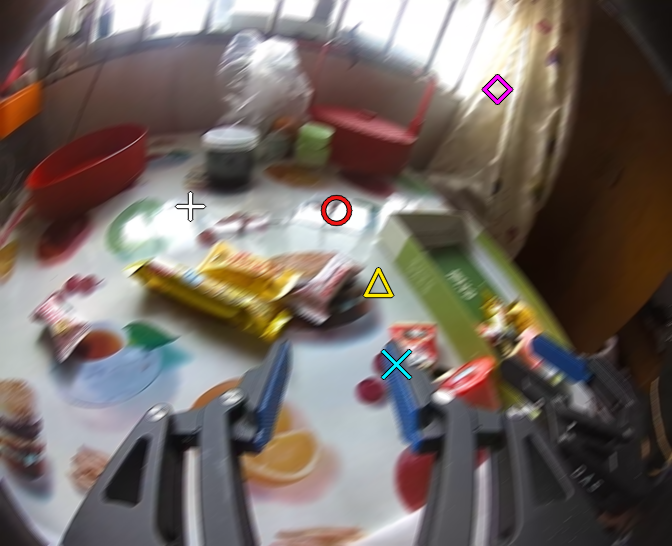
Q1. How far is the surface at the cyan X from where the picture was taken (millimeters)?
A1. 98

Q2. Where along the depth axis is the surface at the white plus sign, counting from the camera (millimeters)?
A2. 246

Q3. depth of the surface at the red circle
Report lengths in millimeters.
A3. 307

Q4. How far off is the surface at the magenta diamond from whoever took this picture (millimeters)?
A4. 486

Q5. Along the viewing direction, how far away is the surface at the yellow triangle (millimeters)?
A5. 242

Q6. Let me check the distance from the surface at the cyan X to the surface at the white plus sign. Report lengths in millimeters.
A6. 264

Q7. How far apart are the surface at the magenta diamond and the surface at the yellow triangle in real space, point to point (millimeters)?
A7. 763

